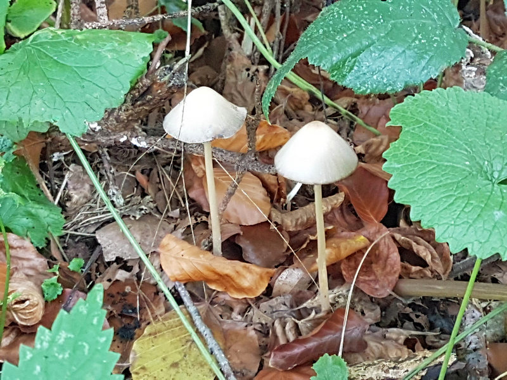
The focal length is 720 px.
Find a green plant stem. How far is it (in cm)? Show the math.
Location: (485, 44)
Opposite edges: (468, 38), (502, 50)
Span in pixels = sqrt((502 - 468)**2 + (50 - 38)**2) = 36 px
Physical span ~ 1.7 cm
Depth = focal length * physical span / span in pixels = 720 * 1.7 / 36 = 34.0 cm
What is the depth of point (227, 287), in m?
0.38
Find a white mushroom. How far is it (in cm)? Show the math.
Location: (316, 170)
Opposite edges: (314, 123), (326, 311)
Span in pixels = sqrt((326 - 314)**2 + (311 - 123)**2) = 188 px
Physical span ~ 8.6 cm
Depth = focal length * physical span / span in pixels = 720 * 8.6 / 188 = 32.9 cm
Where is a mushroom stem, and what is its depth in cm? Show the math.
Location: (320, 251)
Opposite edges: (317, 185), (326, 311)
Span in pixels = sqrt((326 - 317)**2 + (311 - 185)**2) = 126 px
Physical span ~ 6.3 cm
Depth = focal length * physical span / span in pixels = 720 * 6.3 / 126 = 36.0 cm
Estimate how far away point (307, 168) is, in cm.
32.4
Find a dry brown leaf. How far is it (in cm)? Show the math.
Location: (211, 269)
Opposite edges: (160, 251), (266, 285)
Span in pixels = sqrt((266 - 160)**2 + (285 - 251)**2) = 111 px
Physical span ~ 5.9 cm
Depth = focal length * physical span / span in pixels = 720 * 5.9 / 111 = 38.3 cm
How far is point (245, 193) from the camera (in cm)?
41.3
